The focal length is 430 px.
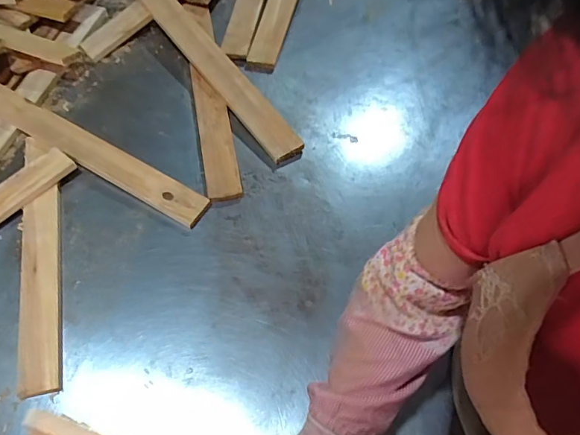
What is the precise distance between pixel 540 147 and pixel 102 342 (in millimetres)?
577

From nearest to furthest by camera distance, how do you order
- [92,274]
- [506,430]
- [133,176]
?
[506,430] → [92,274] → [133,176]

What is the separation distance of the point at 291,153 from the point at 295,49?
25.5 centimetres

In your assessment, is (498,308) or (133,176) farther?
(133,176)

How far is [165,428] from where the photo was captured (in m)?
0.534

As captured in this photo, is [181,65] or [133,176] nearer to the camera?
[133,176]

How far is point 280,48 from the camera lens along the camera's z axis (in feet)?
2.907

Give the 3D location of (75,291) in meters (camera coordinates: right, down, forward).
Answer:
(-0.342, 0.117, 0.629)

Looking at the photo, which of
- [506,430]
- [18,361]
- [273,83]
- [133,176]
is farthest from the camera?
[273,83]

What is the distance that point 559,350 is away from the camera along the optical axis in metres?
0.242

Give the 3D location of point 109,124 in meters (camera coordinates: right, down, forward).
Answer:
(-0.348, -0.177, 0.795)

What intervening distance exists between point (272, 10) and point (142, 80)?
11.52 inches

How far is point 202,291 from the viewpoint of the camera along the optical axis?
0.643 meters

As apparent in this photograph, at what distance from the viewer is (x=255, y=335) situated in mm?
610

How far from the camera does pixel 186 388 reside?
56.5 centimetres

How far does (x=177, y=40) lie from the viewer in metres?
0.893

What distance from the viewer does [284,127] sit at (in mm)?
797

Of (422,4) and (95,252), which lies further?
(422,4)

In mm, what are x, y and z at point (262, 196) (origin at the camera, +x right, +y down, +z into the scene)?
(-52, -34, 735)

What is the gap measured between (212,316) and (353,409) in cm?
26.9

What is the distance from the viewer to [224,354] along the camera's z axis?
0.593 meters

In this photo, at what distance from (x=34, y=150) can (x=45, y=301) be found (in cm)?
32.1

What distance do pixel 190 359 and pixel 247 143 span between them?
398 mm
